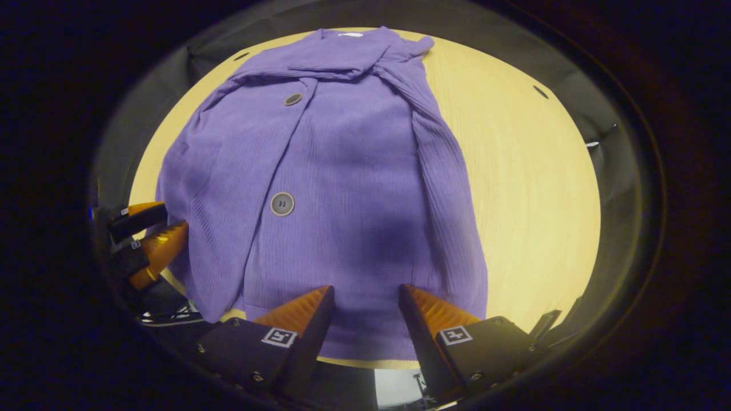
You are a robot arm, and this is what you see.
**which one is more distant pixel column 263, row 322 or pixel column 263, row 134**
pixel column 263, row 134

**distance camera the cardigan located at column 342, row 170
Answer in metres. A rough figure will do. Leave out the unit.**
0.14

**Does pixel column 346, row 200 fall at a range of less than 0.3 m from the camera?**
Yes

